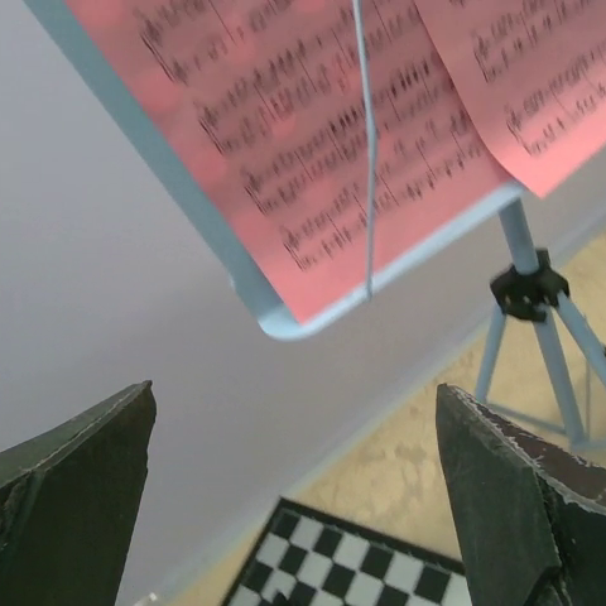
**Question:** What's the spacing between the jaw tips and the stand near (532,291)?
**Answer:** 13.5 in.

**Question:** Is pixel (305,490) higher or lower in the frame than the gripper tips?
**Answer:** Lower.

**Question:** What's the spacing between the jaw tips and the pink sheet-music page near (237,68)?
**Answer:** 7.2 in.

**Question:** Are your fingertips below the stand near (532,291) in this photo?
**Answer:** Yes.

